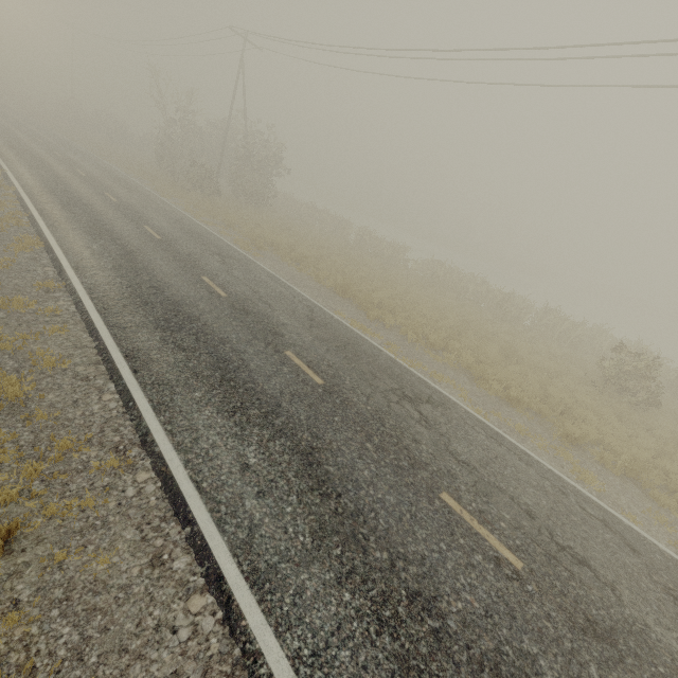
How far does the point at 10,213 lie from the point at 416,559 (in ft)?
55.9

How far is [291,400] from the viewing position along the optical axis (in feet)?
23.6

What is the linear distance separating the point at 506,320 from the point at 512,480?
15.4m

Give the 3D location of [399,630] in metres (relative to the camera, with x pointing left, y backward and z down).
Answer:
(-0.72, -4.02, 3.46)

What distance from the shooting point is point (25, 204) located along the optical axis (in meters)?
13.4

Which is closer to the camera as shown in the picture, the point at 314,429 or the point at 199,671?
the point at 199,671

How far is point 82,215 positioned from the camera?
1398cm

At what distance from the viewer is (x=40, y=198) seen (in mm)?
14508

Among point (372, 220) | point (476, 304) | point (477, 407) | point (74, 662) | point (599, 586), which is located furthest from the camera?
point (372, 220)

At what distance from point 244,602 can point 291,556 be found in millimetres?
745

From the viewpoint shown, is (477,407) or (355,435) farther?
(477,407)

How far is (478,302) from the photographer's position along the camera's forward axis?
2252cm

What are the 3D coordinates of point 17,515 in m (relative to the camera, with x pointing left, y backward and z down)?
(3.90, -4.11, 2.14)

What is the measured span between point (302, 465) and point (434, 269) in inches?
849

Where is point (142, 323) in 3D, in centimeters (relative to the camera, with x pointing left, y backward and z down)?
(478, -825, -37)

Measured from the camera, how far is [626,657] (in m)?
4.48

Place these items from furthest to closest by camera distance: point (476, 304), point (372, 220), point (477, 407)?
point (372, 220), point (476, 304), point (477, 407)

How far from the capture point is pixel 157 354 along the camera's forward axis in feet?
24.2

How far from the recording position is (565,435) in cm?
976

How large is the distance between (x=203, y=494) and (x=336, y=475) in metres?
2.11

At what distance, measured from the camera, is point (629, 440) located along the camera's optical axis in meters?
10.9

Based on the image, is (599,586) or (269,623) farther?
(599,586)

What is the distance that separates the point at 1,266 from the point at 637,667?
14963mm
